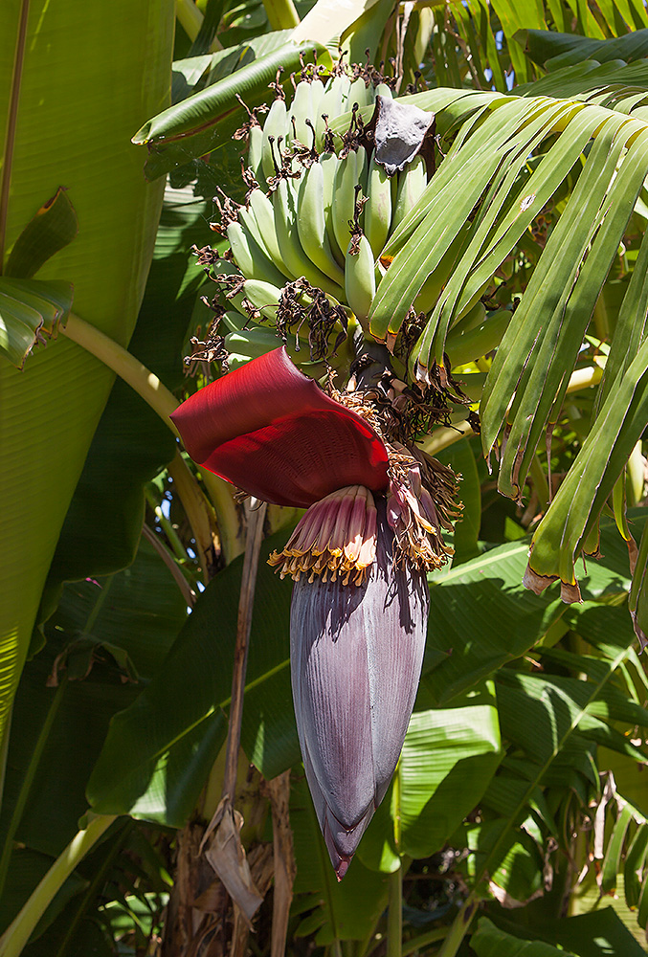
how far is the green banana fruit at (316,223) from the purple banana flower bud at (356,685) in real life
[1] 14.1 centimetres
[2] 25.0 centimetres
[3] 78.6 centimetres
[4] 44.3 centimetres
Answer: [4]
Is the purple banana flower bud less than 40 centimetres out from the lens?
[1] No
[2] Yes
Answer: [1]
Camera-to-green banana fruit at (316,223) range?
[1] 98.5 centimetres
[2] 21.6 centimetres
[3] 46.2 centimetres
[4] 210.3 centimetres
Answer: [1]
